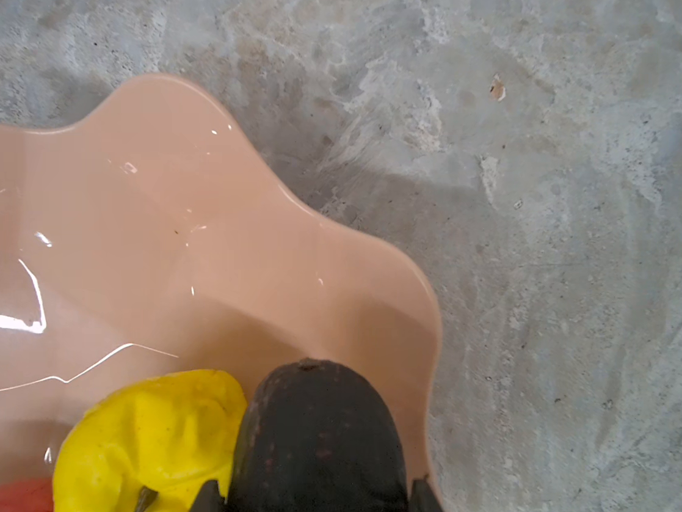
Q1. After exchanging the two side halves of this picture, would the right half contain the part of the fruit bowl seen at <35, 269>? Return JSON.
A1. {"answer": "yes"}

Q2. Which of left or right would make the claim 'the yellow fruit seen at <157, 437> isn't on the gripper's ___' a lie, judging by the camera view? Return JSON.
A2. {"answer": "left"}

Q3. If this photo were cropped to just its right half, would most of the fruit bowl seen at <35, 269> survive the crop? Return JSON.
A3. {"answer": "no"}

